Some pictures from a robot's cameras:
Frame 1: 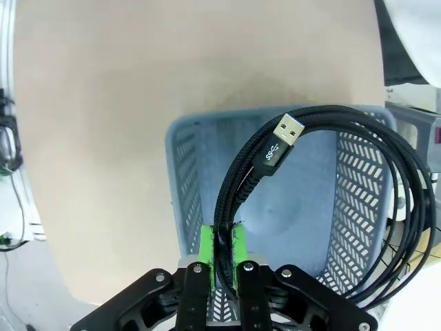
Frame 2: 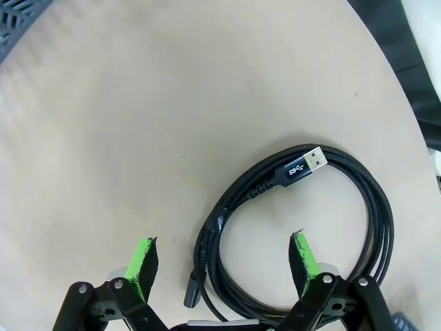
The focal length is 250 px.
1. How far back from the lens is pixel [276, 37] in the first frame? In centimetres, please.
29.4
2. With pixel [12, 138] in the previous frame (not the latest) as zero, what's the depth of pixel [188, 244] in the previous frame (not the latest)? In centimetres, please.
-18.6
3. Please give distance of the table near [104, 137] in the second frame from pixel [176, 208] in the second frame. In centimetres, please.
7.5
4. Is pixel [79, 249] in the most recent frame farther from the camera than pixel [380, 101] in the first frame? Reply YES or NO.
NO
